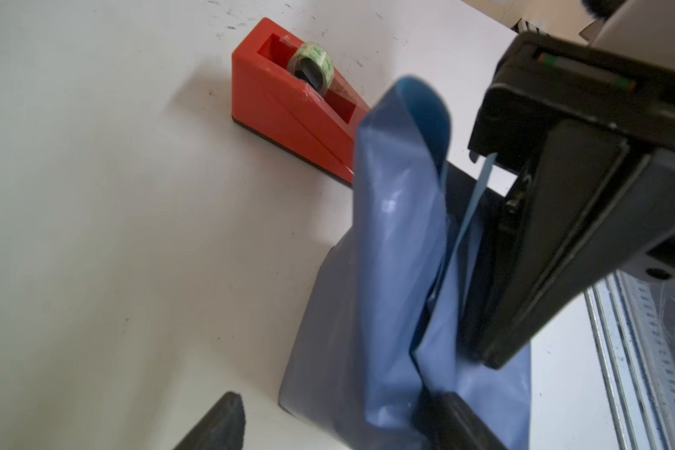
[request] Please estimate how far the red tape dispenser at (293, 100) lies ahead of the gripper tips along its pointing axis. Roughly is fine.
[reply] 19 cm from the fingertips.
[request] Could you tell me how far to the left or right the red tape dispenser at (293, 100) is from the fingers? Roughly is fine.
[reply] Looks like 4 cm left.
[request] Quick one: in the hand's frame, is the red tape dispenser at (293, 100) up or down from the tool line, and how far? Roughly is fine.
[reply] It's 9 cm up in the gripper's frame.
